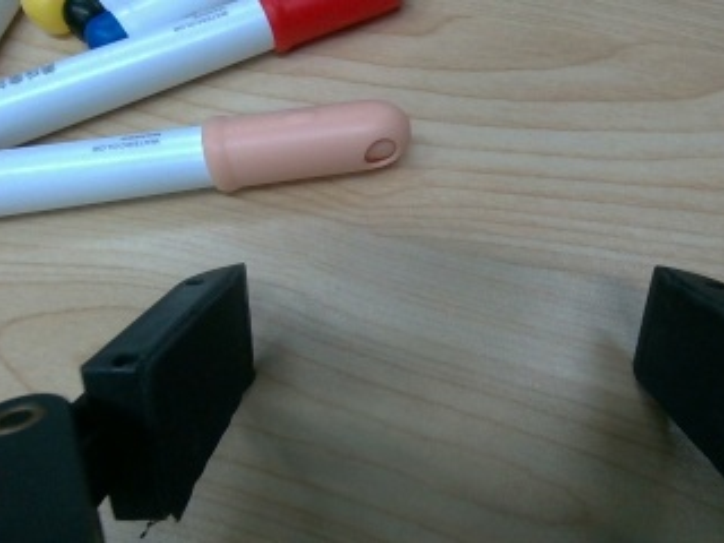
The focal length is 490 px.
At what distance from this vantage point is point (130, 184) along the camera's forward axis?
116 mm

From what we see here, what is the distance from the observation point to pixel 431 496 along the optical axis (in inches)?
3.56

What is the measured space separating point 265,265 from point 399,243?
0.03m

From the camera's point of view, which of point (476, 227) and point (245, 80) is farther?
point (245, 80)

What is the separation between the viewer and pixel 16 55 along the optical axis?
0.16 metres

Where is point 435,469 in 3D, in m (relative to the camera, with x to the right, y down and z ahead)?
(0.014, 0.038, 0.092)

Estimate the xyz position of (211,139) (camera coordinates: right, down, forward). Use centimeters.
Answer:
(-3.4, -3.0, 11.3)

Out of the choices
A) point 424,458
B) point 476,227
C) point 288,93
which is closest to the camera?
point 424,458

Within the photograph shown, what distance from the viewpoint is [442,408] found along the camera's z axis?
9.7cm

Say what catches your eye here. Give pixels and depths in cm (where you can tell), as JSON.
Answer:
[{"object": "red-capped marker", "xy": [326, 16]}, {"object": "peach-capped marker", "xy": [306, 141], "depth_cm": 11.3}]

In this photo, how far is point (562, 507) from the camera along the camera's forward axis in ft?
0.29

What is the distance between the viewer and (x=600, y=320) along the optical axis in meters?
0.10

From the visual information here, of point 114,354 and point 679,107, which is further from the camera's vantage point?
point 679,107

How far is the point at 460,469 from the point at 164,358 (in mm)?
58

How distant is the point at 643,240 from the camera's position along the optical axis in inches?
4.36

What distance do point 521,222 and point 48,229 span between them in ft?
0.38

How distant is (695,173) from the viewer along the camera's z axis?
0.12 metres
